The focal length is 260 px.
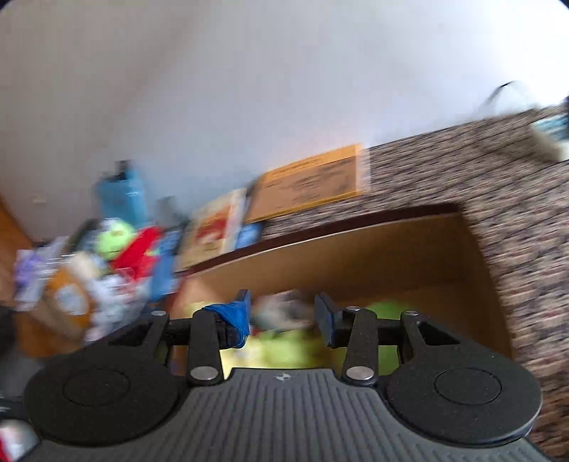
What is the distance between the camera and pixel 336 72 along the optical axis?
0.47m

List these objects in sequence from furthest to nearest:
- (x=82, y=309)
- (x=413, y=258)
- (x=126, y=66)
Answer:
1. (x=82, y=309)
2. (x=126, y=66)
3. (x=413, y=258)

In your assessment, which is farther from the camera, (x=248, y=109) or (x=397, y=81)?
(x=248, y=109)

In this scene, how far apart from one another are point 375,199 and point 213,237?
0.36 metres

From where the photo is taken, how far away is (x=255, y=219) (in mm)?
570

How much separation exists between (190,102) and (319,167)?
0.36 meters

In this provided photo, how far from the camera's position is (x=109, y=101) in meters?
0.60

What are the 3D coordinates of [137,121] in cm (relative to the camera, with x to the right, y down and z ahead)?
(-43.1, -32.1, 64.1)

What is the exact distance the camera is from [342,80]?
475 millimetres

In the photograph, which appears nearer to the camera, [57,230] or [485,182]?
[485,182]

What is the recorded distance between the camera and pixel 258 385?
0.05 meters

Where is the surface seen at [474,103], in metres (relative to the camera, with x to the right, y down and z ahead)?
(0.407, -0.273, 0.412)

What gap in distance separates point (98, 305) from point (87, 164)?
0.58 metres

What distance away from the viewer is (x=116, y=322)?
1.864ft

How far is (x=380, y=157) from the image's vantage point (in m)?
0.52

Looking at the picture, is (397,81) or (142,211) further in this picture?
(142,211)

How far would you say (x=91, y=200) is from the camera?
944mm

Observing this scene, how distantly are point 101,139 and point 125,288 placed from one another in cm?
51.3

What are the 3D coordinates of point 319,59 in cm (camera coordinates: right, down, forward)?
(7.2, -34.9, 45.5)

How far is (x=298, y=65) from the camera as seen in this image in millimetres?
474

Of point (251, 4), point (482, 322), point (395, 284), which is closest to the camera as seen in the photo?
point (482, 322)

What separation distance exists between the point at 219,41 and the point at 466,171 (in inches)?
21.92

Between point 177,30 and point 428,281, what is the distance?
2.248ft
